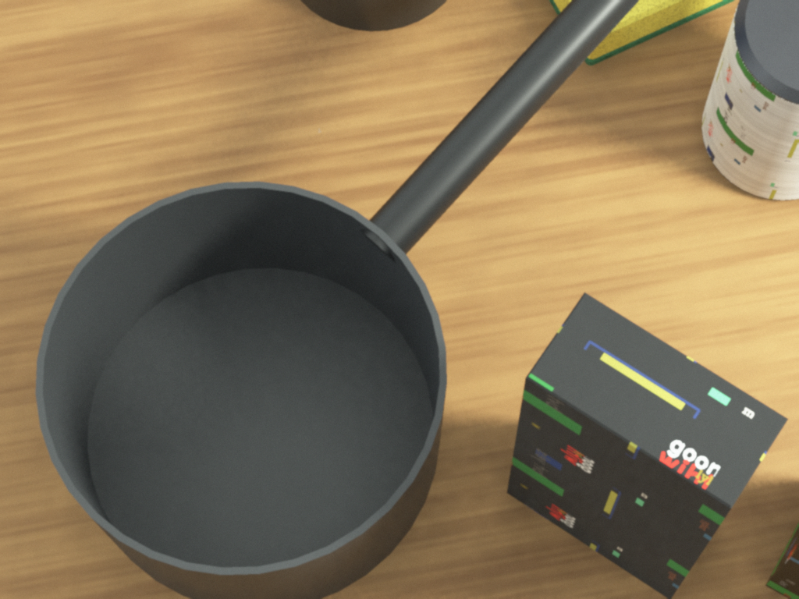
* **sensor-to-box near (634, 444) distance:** 66.5 centimeters
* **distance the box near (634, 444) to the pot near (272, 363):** 24.4 centimeters
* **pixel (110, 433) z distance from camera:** 85.1 centimeters
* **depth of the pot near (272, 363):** 86.1 centimeters
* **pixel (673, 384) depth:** 67.2 centimeters
